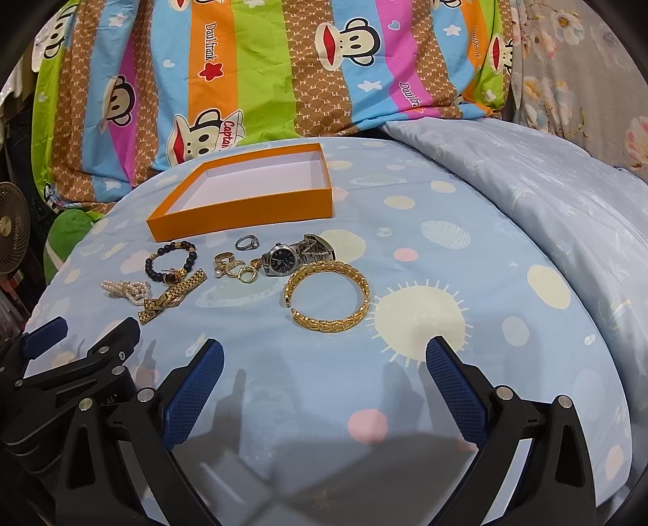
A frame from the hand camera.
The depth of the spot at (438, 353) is 9.9cm.
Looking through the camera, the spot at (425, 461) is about 8.8cm away.
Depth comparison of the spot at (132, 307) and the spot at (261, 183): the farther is the spot at (261, 183).
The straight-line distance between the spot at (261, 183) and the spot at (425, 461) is 35.6cm.
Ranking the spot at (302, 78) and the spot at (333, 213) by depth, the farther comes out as the spot at (302, 78).
